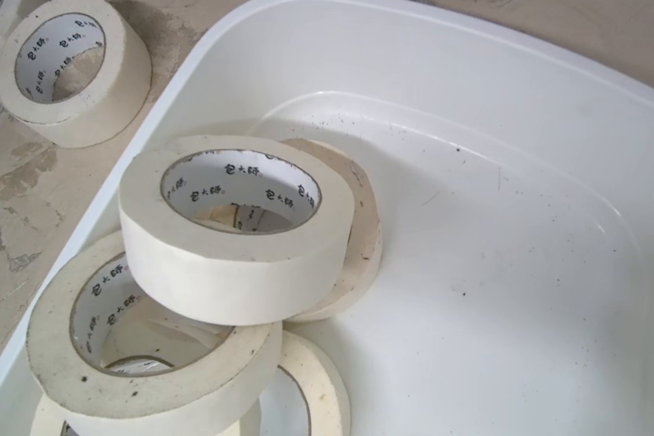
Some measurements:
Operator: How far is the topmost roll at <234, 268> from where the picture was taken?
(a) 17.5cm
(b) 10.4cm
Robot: (a)
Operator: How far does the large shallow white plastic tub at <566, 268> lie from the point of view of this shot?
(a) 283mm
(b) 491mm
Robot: (a)
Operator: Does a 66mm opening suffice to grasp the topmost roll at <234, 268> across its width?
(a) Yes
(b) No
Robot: (b)
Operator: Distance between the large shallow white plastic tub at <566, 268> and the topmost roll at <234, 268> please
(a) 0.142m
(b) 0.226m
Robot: (b)
